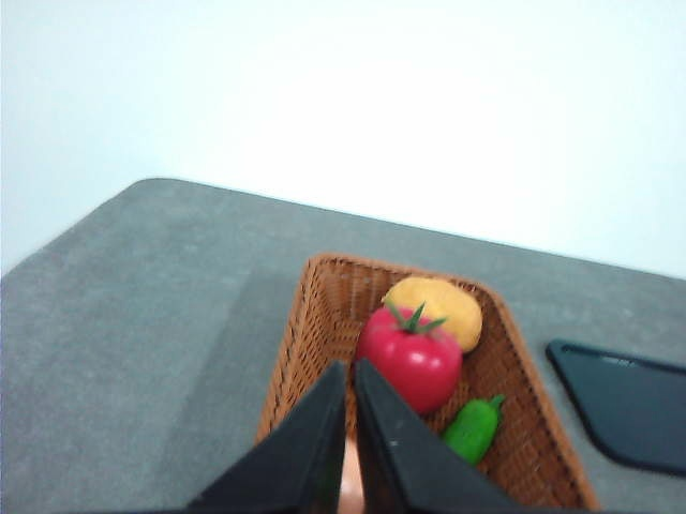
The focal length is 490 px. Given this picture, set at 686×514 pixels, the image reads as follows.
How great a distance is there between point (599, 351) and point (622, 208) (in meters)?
0.327

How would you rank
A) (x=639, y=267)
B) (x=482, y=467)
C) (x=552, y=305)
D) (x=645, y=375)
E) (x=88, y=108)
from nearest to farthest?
(x=482, y=467) → (x=645, y=375) → (x=552, y=305) → (x=88, y=108) → (x=639, y=267)

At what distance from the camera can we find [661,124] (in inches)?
27.53

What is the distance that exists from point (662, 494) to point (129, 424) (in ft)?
1.317

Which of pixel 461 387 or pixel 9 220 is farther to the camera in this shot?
pixel 9 220

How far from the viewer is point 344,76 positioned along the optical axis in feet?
2.198

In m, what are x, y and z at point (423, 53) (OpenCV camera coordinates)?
(0.098, -0.275, 0.655)

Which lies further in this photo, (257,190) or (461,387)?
(257,190)

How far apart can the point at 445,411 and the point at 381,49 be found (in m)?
0.481

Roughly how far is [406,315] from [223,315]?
0.182m

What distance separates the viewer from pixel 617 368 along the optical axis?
20.53 inches

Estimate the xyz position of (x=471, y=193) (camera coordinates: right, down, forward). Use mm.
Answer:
(186, -100, 754)

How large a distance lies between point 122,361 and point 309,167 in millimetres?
432

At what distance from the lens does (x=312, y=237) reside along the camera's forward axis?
66.5 centimetres

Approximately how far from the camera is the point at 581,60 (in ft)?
2.158

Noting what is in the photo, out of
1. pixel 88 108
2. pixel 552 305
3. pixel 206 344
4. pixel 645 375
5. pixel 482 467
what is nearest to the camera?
pixel 482 467

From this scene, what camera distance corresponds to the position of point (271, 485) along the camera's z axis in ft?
0.235

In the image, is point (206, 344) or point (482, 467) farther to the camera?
point (206, 344)

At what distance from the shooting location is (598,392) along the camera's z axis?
1.555 feet

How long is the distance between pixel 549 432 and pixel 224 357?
0.254 m

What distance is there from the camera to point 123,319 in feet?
1.395

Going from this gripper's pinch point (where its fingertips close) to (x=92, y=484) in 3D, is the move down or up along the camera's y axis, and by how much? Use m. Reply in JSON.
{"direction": "down", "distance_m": 0.104}

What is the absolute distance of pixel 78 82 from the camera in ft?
2.209

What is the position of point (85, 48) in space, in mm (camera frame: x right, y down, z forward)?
(-354, -279, 652)

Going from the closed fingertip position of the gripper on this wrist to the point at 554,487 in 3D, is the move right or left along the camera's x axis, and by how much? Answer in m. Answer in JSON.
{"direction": "right", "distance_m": 0.121}

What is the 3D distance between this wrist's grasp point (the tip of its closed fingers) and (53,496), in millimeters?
251

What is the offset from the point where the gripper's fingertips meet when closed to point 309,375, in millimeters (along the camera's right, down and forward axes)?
(-32, 58, 238)
